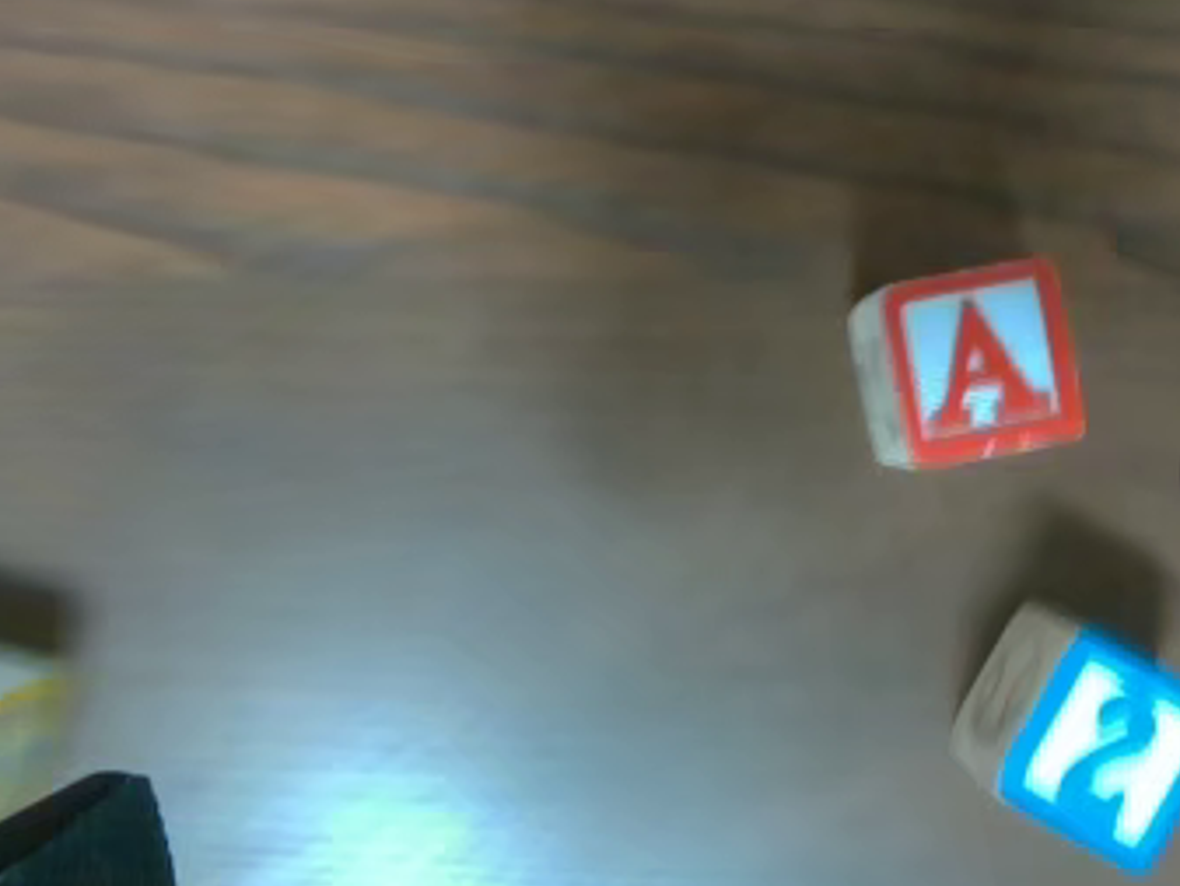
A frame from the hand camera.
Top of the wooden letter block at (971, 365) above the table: 31 millimetres
